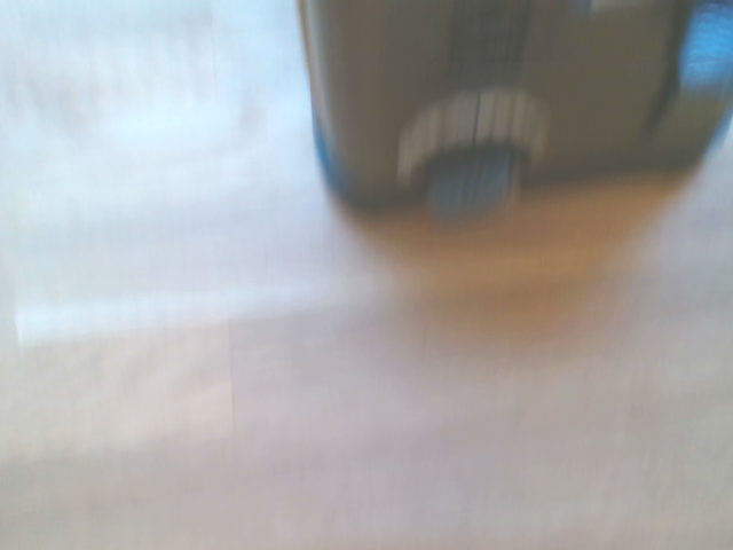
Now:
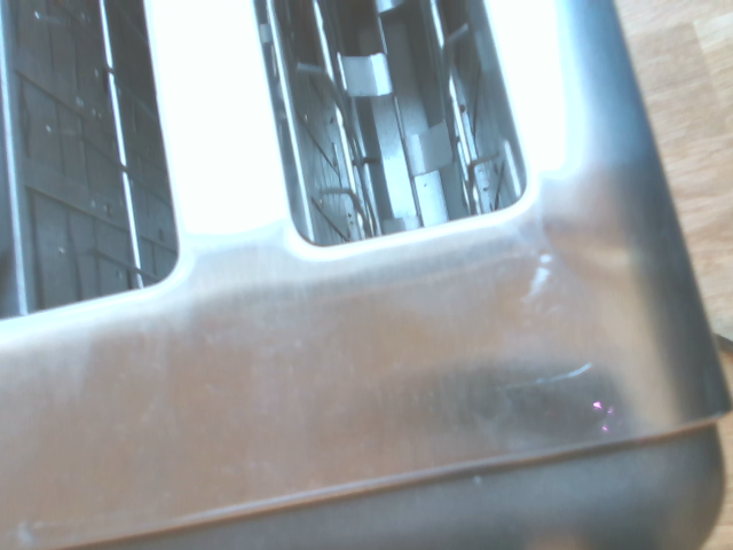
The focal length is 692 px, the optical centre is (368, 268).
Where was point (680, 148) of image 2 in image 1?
out of view
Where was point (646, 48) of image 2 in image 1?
out of view
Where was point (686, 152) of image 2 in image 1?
out of view
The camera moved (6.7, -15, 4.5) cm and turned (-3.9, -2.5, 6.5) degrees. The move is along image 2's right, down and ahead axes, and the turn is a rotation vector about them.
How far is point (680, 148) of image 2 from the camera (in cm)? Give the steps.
Same point in image 1: out of view, so can't triangulate
Depth ≈ 31.4 cm
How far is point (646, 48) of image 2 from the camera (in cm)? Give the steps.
Same point in image 1: out of view, so can't triangulate
Depth ≈ 32.3 cm
